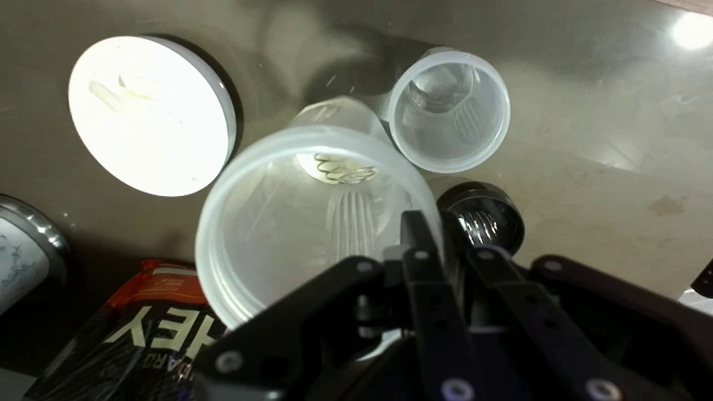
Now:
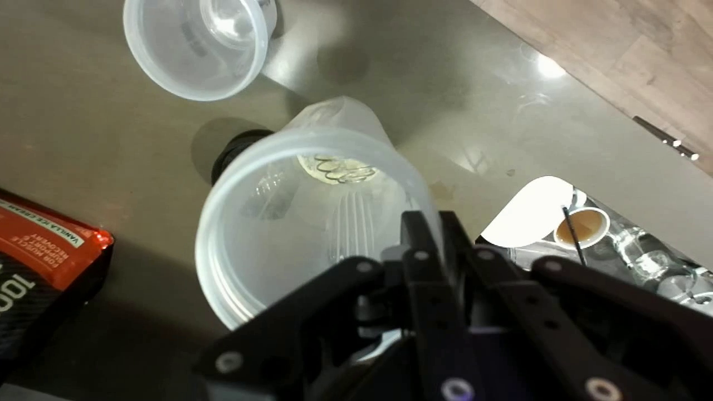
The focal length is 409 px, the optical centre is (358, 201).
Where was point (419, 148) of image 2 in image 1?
[637, 166]
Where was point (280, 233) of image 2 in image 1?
moved
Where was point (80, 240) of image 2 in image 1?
hidden
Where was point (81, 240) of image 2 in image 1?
hidden
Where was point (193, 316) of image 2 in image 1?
hidden
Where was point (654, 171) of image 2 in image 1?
out of view
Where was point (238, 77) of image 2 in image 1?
[483, 142]
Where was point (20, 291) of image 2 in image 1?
hidden
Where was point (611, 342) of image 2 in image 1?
on the gripper
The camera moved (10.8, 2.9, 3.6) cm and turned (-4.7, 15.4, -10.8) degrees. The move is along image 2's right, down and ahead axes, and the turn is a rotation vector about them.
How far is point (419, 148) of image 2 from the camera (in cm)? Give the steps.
In image 1: (637, 166)
Lens distortion: small
With the camera's turn undone = (637, 166) rotated by (4.7, -15.4, 10.8) degrees = (504, 176)
Parallax in x = 504 - 419 = 85 px
Pixels from centre = 504 - 358 = 146 px
Depth = (focal length * move right - pixels from centre * move ahead) / parallax = (409 * 10.8 - 146 * 3.6) / 85 = (4417.2 - 525.6) / 85 = 3891.6 / 85 = 45.8 cm
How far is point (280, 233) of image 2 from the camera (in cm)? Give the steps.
In image 1: it moved, so can't triangulate
Estimated depth ≈ 20.4 cm
